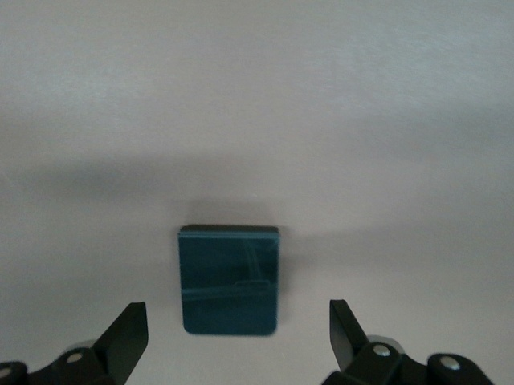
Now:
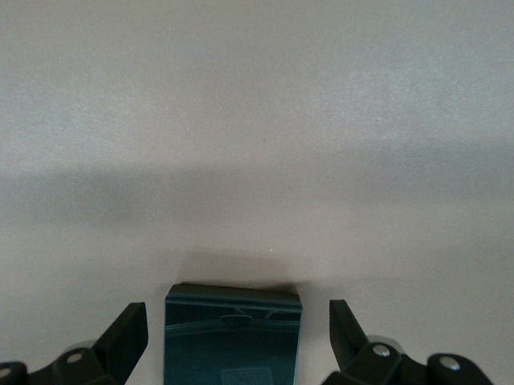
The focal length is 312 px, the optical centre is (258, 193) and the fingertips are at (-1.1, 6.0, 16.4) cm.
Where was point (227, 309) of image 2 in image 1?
[225, 240]
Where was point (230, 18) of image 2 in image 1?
[215, 16]
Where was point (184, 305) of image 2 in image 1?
[193, 238]
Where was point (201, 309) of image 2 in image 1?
[205, 241]
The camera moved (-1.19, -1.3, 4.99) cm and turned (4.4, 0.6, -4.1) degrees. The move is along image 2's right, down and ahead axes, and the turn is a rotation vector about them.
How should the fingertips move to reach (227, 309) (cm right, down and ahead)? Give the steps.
Match in image 1: (225, 240)
Lens distortion: small
Without the rotation = (225, 240) rotated by (-4.4, -0.6, 4.1) degrees = (217, 262)
Shift in y = 262 − 309 = -47 px
Pixels from centre = 262 − 193 = 69 px
Depth = (focal length × move down − pixels from centre × move ahead) ÷ shift = (312 × (-1.3) − 69 × 4.99) ÷ (-47) = (-405.6 − 344.31) ÷ (-47) = -749.91 ÷ (-47) = 16.0 cm
Right of the camera = (x − centre x) × depth ÷ focal length = (227 − 258) × 16.0 ÷ 312 = -1.6 cm
Down from the camera = (y − centre y) × depth ÷ focal length = (309 − 193) × 16.0 ÷ 312 = 5.9 cm
Offset = (right, down, depth) − fingertips = (-1.6, 5.9, 16.0) − (-1.1, 6.0, 16.4) = (-0.5, -0.1, -0.4) cm
Between the fingers? yes
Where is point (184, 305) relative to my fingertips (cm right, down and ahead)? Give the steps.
Match in image 1: (193, 238)
Lens distortion: small
Without the rotation = (193, 238) rotated by (-4.4, -0.6, 4.1) degrees = (185, 258)
Shift in y = 258 − 305 = -47 px
Pixels from centre = 258 − 193 = 65 px
Depth = (focal length × move down − pixels from centre × move ahead) ÷ shift = (312 × (-1.3) − 65 × 4.99) ÷ (-47) = (-405.6 − 324.35) ÷ (-47) = -729.95 ÷ (-47) = 15.5 cm
Right of the camera = (x − centre x) × depth ÷ focal length = (184 − 258) × 15.5 ÷ 312 = -3.7 cm
Down from the camera = (y − centre y) × depth ÷ focal length = (305 − 193) × 15.5 ÷ 312 = 5.6 cm
Offset = (right, down, depth) − fingertips = (-3.7, 5.6, 15.5) − (-1.1, 6.0, 16.4) = (-2.6, -0.4, -0.9) cm
Between the fingers? maybe
